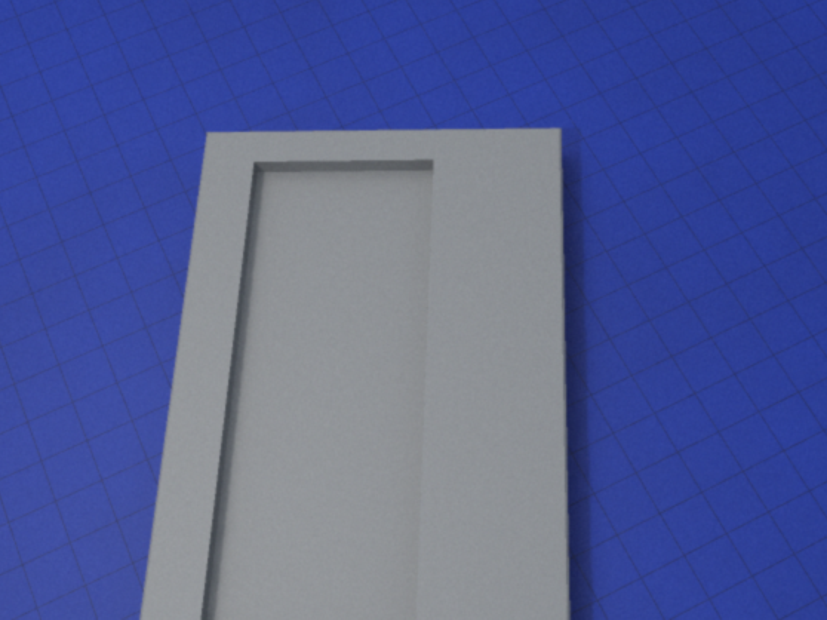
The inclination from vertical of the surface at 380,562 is 90 degrees.
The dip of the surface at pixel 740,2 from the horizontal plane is 0 degrees.
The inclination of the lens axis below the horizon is 62 degrees.
